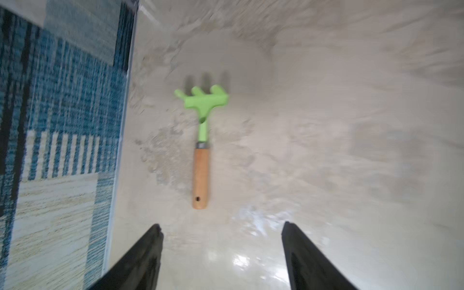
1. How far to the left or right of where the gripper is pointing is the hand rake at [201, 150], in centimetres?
Left 3.7 centimetres
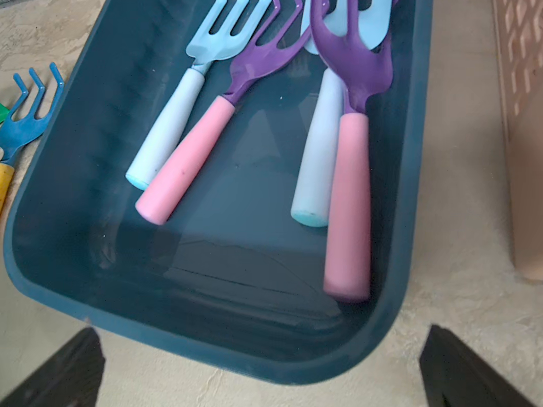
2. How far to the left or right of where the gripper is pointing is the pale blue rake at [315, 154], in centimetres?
Right 3.2 centimetres
